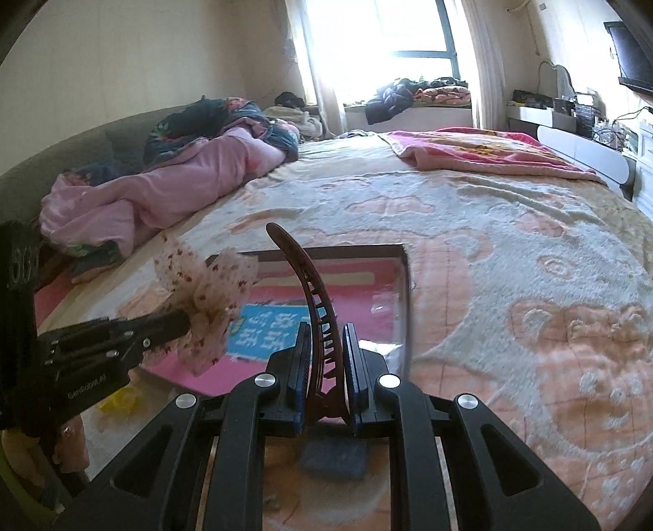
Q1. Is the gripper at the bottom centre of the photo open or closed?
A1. Closed, or nearly so

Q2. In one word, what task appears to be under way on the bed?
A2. Tidying

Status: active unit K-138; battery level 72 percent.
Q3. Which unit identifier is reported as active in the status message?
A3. The status message reports K-138 as the active unit.

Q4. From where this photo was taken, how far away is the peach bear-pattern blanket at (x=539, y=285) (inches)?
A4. Maybe 9.3 inches.

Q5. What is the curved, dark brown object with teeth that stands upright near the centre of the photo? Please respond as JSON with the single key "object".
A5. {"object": "hair claw clip"}

